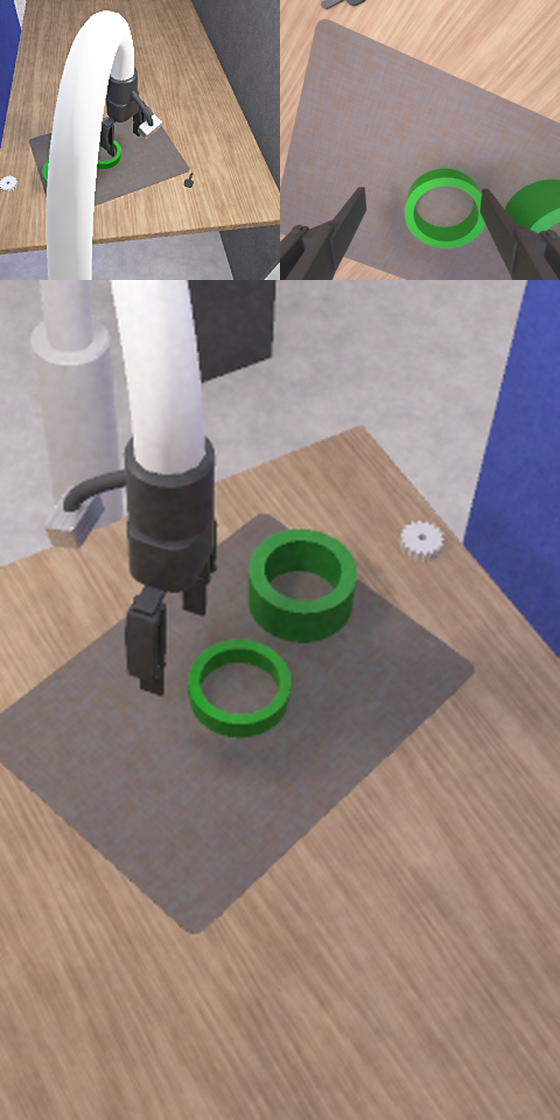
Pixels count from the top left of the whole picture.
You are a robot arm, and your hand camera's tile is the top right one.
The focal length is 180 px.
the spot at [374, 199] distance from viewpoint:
23.3 centimeters.
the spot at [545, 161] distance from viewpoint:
20.8 centimeters.
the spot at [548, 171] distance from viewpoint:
21.1 centimeters.
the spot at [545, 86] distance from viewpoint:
18.7 centimeters.
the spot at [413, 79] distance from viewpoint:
19.1 centimeters.
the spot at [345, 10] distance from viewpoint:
17.7 centimeters.
